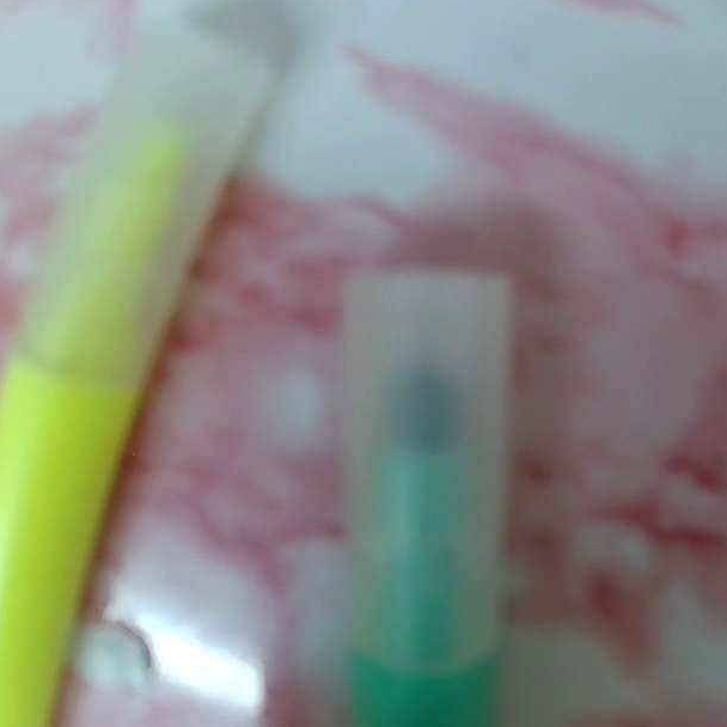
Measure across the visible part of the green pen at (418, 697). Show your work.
Real size ≈ 1.4 cm
Edges: (351, 698), (495, 696)
Size in the image = sqrt((495 - 351)^2 + (698 - 696)^2) = 144 px
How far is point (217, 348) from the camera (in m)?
0.081
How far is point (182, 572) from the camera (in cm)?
8.7
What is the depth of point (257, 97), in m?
0.072
